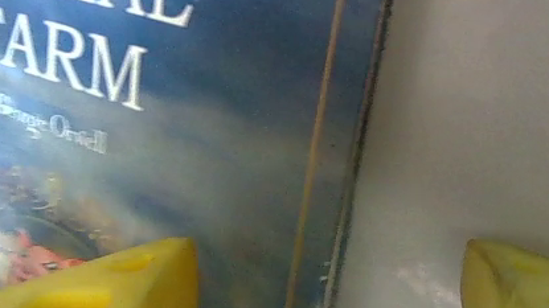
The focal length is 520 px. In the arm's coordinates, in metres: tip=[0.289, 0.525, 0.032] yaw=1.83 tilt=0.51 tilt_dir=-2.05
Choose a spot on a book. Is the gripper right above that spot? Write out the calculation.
Book: at (140, 25)
Going straight down, the gripper lands at: (330, 263)
Gap right in the image ≈ -0.038 m
Gap up in the image ≈ 0.042 m
Image right, in the arm's axes = (cos(yaw), sin(yaw)) = (cos(1.83), sin(1.83)) = (-0.256, 0.967)
Image up, in the arm's axes = (-sin(yaw), cos(yaw)) = (-0.967, -0.256)
Move = gap right * image right + gap up * image up = -0.038 * (-0.256, 0.967) + 0.042 * (-0.967, -0.256) = (-0.031, -0.047) m
Goal = tip + move = (0.289, 0.525) + (-0.031, -0.047) = (0.258, 0.478) m
Distance to move = sqrt((-0.031)^2 + (-0.047)^2) = 0.056 m
Lined up (within 0.02 m)? 0.056 >= 0.02, so no
